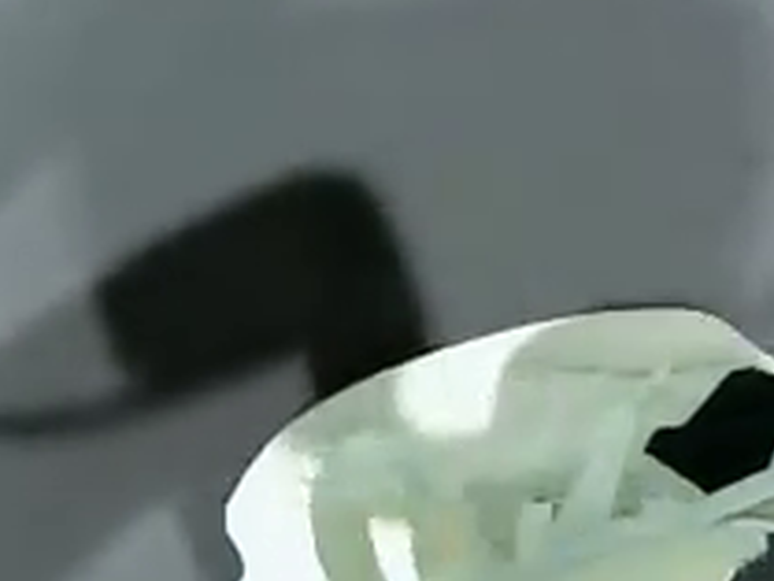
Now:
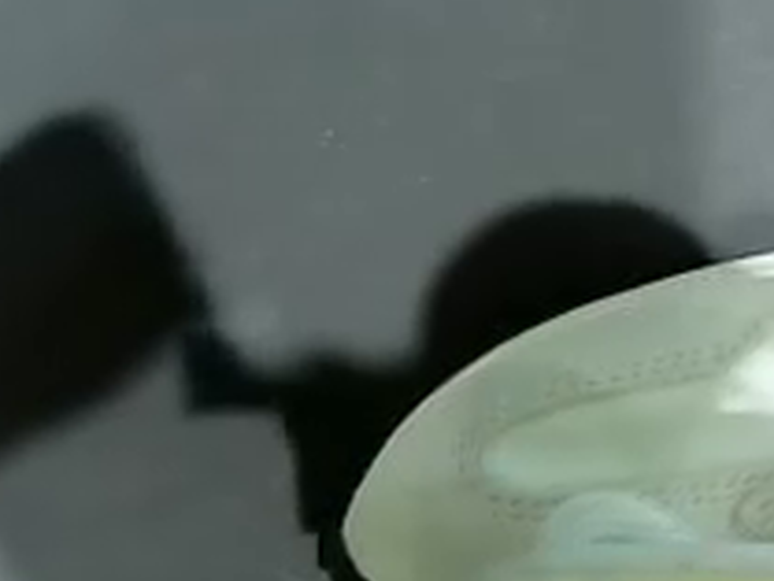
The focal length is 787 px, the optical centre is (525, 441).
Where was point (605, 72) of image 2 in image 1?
[445, 169]
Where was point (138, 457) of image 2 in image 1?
[118, 454]
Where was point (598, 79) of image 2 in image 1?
[439, 175]
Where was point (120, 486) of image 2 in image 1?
[104, 476]
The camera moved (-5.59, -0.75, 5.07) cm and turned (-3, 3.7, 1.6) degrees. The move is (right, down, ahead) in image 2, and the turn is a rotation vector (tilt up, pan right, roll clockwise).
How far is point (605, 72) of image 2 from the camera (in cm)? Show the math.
Match in image 1: (445, 169)
Lens distortion: too large to triangulate
Depth ≈ 15.6 cm
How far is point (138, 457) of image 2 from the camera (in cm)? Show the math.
Match in image 1: (118, 454)
Lens distortion: too large to triangulate
Depth ≈ 17.8 cm
